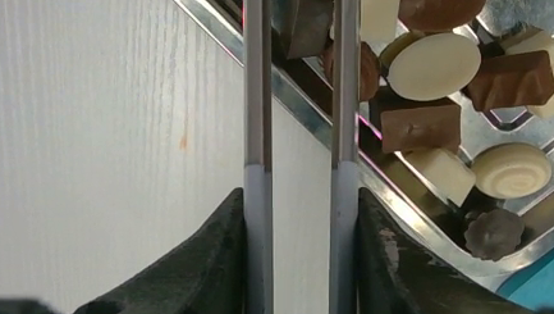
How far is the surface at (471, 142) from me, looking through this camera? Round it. 11 inches
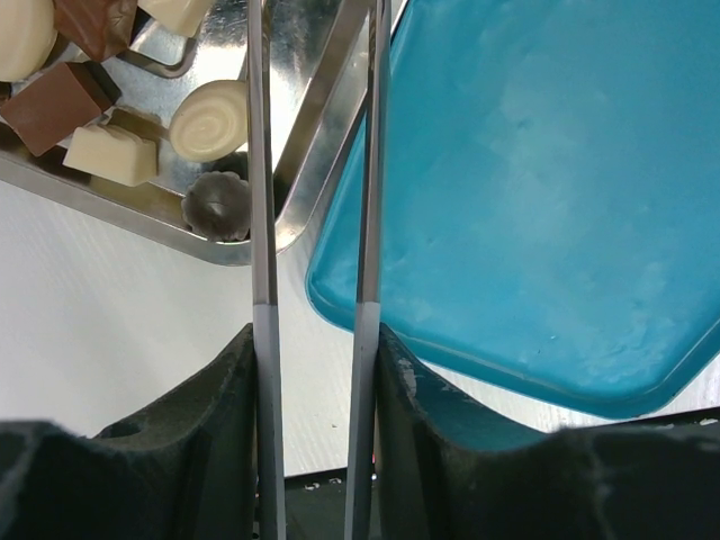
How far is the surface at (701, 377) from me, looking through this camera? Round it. 10 inches
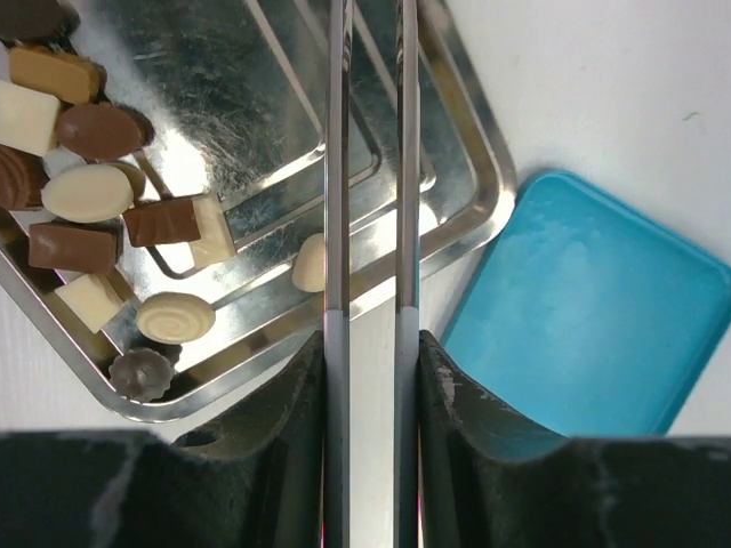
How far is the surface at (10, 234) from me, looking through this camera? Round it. 10 inches
